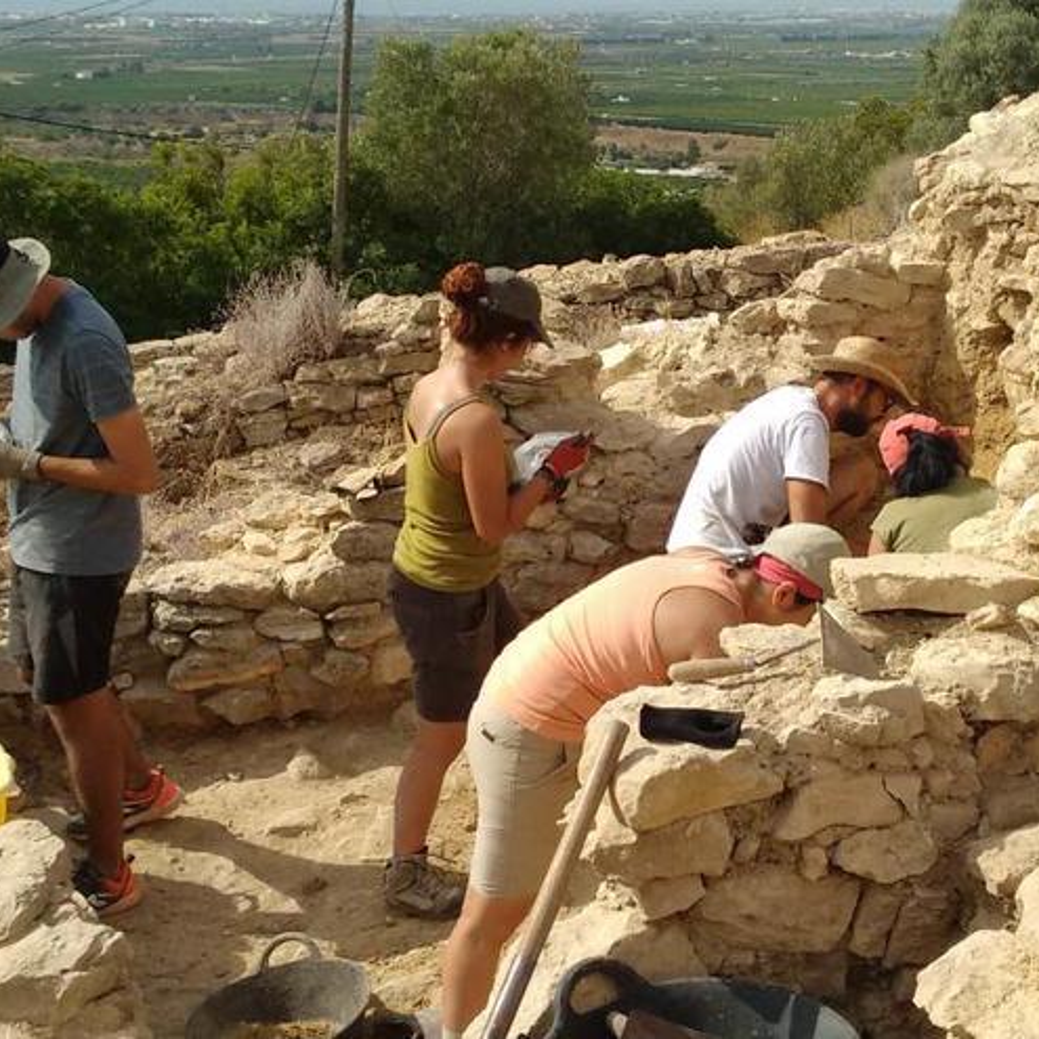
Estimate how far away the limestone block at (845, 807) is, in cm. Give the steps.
Edge pixels: (771, 830), (902, 807)
Real size ≈ 32.8 cm
Size in the image = √((902 − 771)² + (830 − 807)²) = 133 px
Focal length ≈ 1510 px
Depth = focal length × real size / size in the image = 1510 × 32.8 / 133 = 372.4 cm
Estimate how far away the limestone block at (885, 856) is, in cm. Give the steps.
Edge pixels: (833, 863), (936, 840)
Real size ≈ 26.3 cm
Size in the image = √((936 − 833)² + (863 − 840)²) = 106 px
Depth = focal length × real size / size in the image = 1510 × 26.3 / 106 = 374.7 cm
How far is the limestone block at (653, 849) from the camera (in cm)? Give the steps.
Edge pixels: (590, 866), (734, 838)
Real size ≈ 35.1 cm
Size in the image = √((734 − 590)² + (866 − 838)²) = 147 px
Depth = focal length × real size / size in the image = 1510 × 35.1 / 147 = 360.6 cm
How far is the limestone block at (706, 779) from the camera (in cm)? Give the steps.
Edge pixels: (610, 802), (768, 758)
Real size ≈ 38.4 cm
Size in the image = √((768 − 610)² + (802 − 758)²) = 164 px
Depth = focal length × real size / size in the image = 1510 × 38.4 / 164 = 353.6 cm
